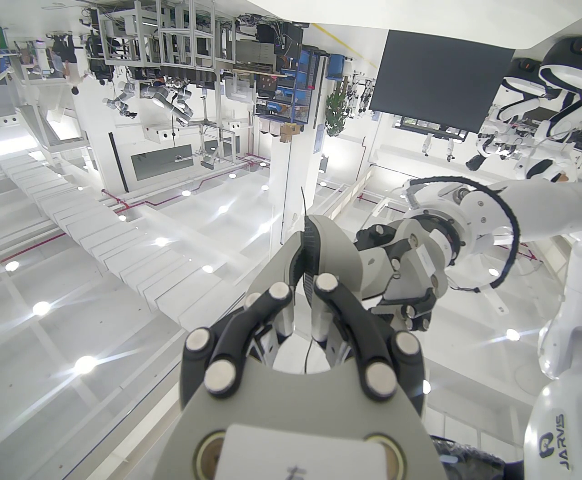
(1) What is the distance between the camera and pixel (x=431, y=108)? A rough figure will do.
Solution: Looks like 1.42 m.
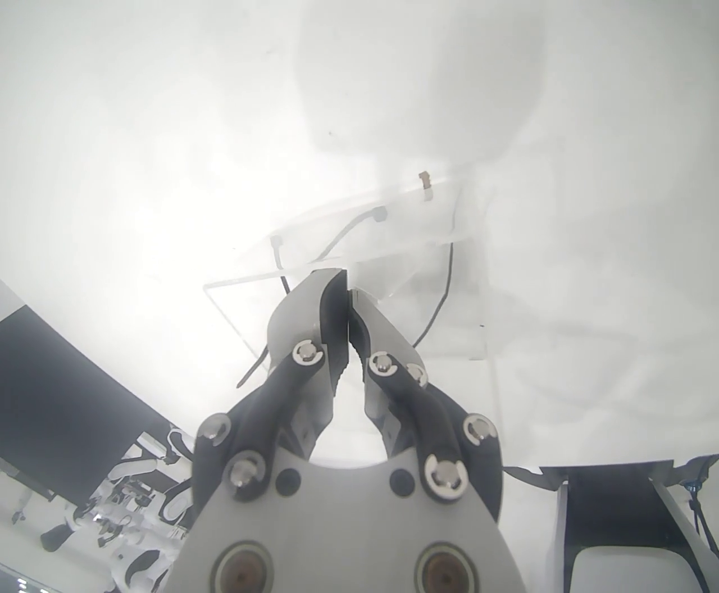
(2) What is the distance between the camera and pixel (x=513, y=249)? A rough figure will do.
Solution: Looks like 0.10 m.
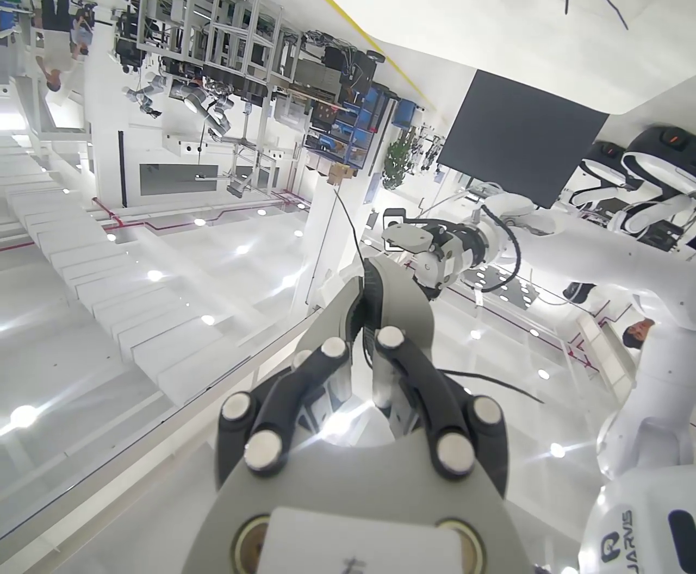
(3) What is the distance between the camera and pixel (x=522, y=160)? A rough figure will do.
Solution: Looks like 1.50 m.
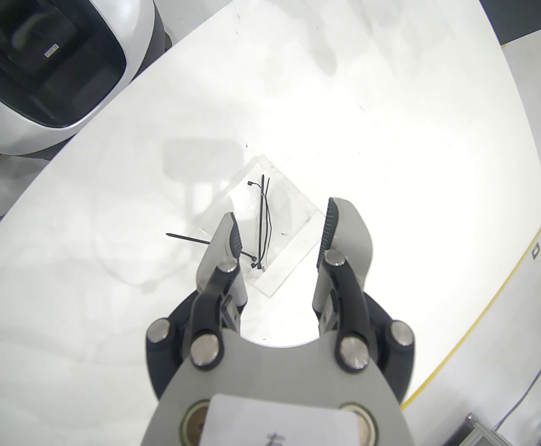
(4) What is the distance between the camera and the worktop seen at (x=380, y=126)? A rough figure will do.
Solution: Looks like 0.24 m.
